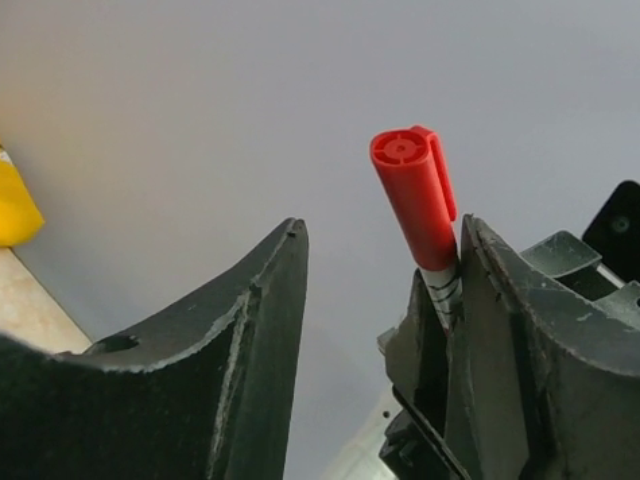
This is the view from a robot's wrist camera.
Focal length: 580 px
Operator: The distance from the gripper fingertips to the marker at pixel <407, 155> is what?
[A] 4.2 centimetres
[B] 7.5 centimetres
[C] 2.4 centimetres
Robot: [A]
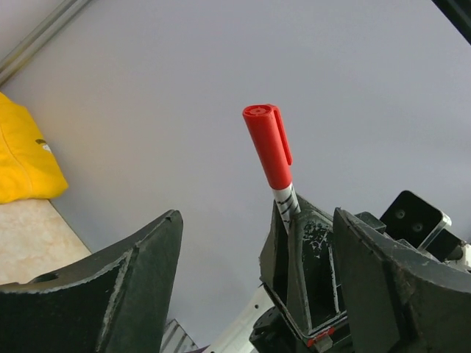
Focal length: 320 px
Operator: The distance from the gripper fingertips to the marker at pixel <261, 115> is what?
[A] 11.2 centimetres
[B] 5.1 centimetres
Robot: [B]
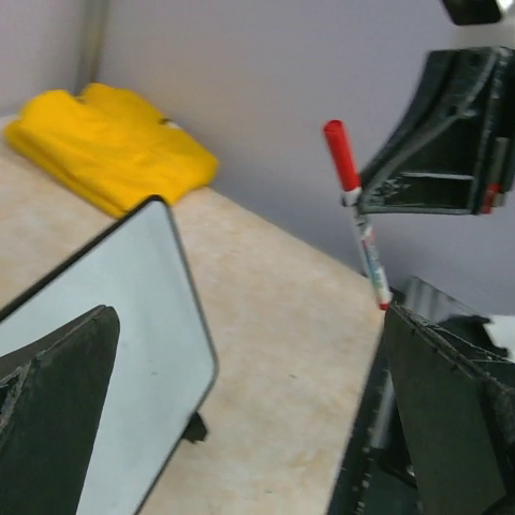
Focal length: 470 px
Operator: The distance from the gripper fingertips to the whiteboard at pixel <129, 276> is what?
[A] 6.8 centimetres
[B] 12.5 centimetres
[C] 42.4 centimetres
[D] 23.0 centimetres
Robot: [D]
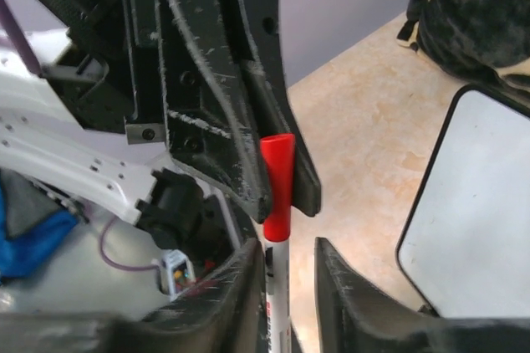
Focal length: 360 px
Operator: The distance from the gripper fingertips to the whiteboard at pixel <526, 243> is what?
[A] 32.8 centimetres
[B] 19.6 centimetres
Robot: [B]
